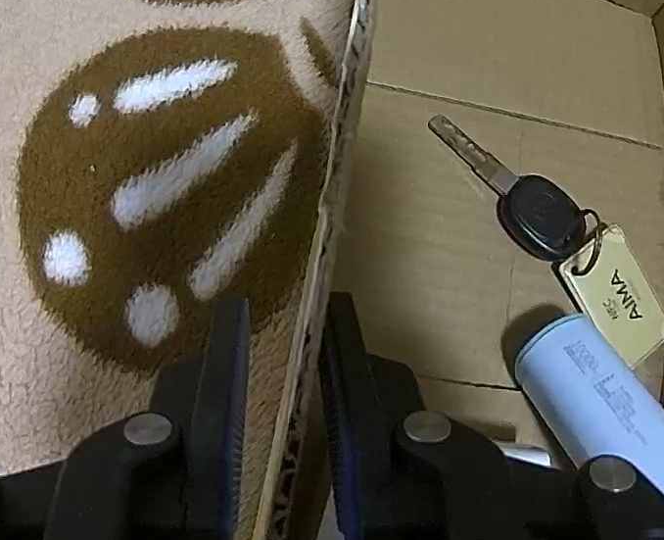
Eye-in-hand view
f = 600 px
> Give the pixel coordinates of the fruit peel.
Fruit peel not found.
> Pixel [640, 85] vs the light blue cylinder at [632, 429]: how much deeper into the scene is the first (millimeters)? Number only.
74
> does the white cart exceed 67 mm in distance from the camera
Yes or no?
No white cart in this image.
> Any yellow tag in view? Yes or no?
Yes.
